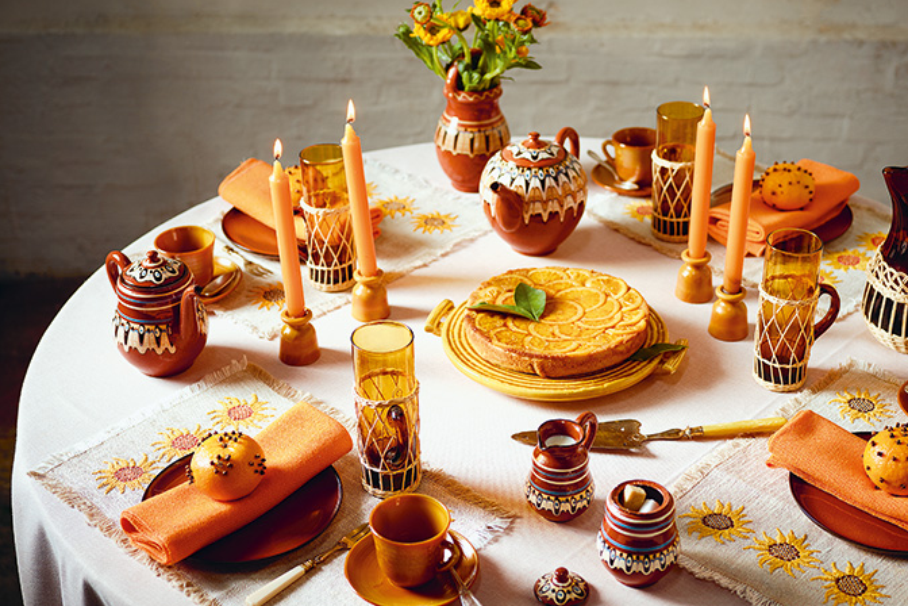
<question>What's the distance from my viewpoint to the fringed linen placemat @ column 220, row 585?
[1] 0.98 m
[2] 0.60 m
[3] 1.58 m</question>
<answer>3</answer>
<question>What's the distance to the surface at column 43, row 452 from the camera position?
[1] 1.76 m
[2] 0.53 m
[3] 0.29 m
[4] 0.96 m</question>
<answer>1</answer>
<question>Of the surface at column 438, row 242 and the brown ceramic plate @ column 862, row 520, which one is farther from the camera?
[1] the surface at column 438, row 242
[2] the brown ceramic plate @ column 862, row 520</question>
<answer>1</answer>
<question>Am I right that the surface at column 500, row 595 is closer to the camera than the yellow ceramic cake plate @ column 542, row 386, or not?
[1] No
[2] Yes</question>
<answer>2</answer>
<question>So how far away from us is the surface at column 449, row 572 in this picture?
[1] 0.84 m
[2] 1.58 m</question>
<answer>2</answer>
